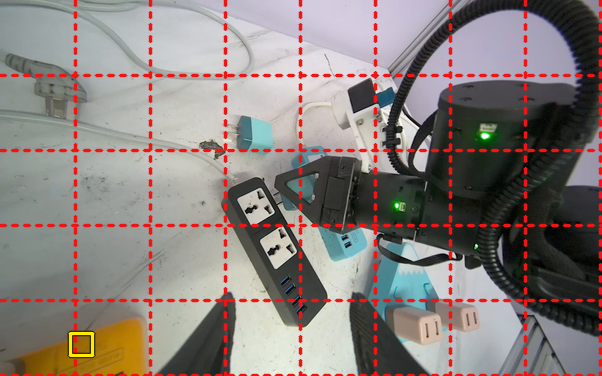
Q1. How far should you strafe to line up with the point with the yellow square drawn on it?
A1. 14.4 centimetres left

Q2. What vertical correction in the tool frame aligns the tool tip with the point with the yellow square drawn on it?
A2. 6.7 centimetres down

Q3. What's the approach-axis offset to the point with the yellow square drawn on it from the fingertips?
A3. 2.3 centimetres

